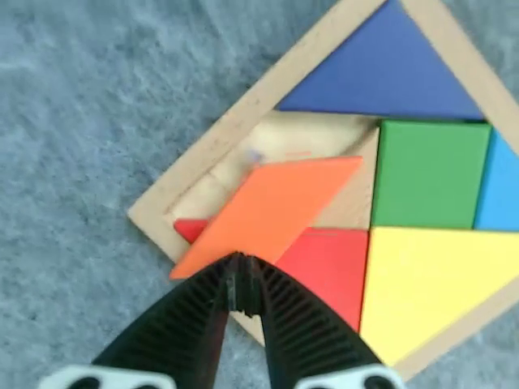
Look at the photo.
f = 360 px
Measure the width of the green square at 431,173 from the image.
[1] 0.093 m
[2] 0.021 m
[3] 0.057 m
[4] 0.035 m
4
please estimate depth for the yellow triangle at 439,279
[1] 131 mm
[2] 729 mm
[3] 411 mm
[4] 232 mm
1
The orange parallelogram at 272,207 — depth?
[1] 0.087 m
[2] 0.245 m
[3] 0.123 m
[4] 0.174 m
3
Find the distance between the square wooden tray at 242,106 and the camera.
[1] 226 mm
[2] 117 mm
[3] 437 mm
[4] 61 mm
2
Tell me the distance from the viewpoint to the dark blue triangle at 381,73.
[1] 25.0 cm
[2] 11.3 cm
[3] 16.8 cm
2
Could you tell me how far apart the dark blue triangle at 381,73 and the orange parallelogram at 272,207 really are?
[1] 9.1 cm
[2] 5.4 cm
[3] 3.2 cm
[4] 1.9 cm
2
